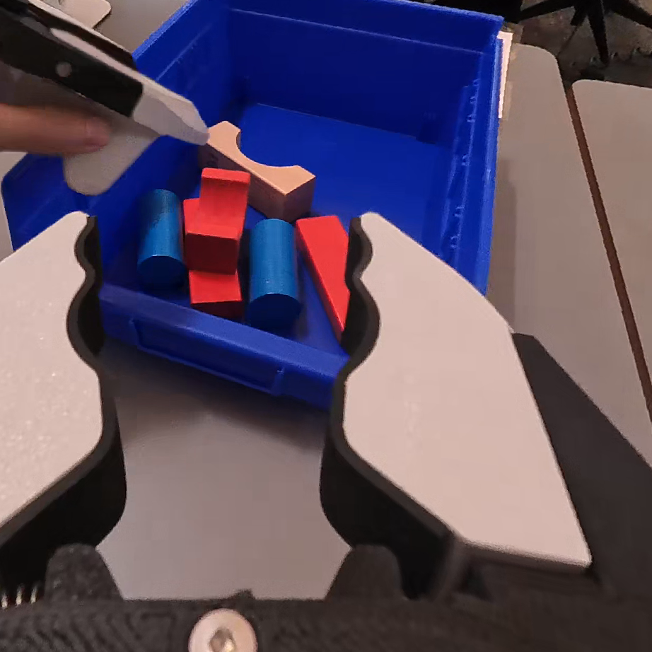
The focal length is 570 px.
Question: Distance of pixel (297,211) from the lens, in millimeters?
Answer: 384

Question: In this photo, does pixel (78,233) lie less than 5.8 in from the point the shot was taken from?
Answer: yes

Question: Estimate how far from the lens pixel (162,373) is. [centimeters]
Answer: 30.6

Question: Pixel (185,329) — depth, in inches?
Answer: 10.3

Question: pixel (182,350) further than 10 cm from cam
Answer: yes

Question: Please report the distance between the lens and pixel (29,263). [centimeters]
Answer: 9.7

